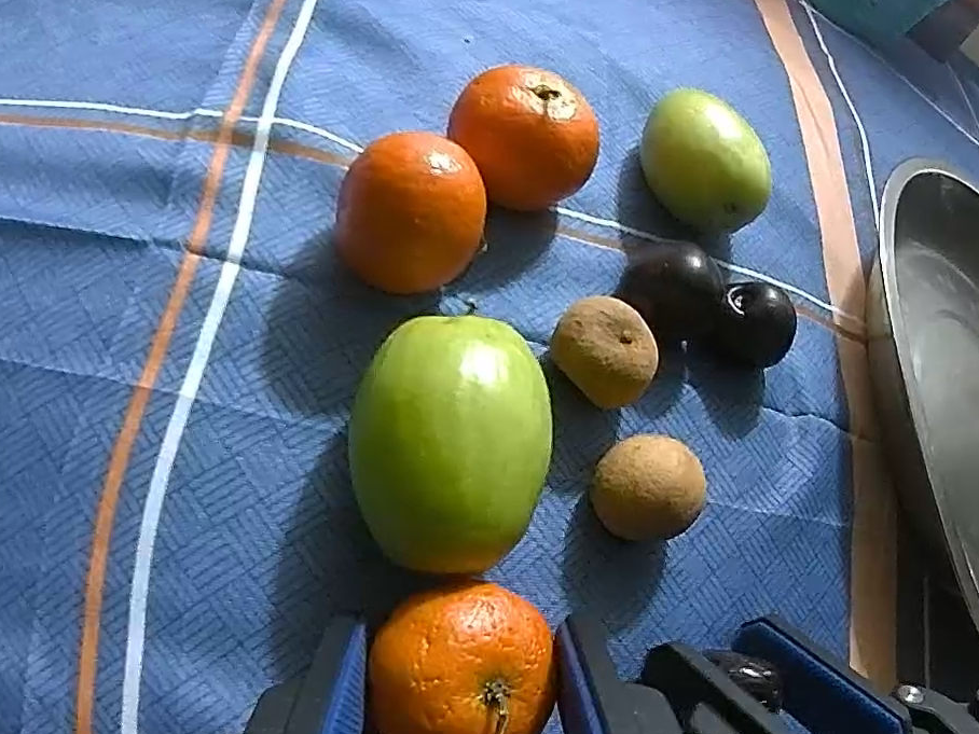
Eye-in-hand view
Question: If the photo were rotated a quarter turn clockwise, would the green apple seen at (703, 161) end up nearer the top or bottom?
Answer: bottom

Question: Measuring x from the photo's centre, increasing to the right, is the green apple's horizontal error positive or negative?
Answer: positive

